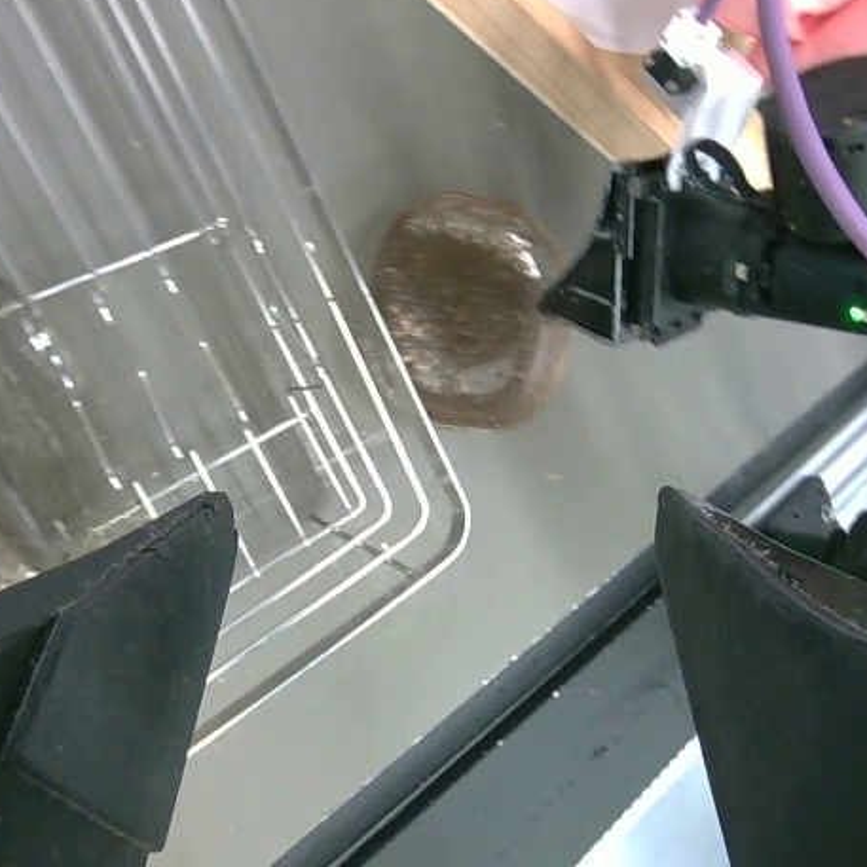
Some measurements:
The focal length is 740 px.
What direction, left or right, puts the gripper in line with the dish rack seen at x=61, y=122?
Left, judging by the image.
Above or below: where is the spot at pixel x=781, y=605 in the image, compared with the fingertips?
In the image, the spot at pixel x=781, y=605 is below the fingertips.
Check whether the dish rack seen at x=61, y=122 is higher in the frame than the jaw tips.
Yes.
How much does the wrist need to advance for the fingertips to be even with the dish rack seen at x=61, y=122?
Roughly 0.266 m.
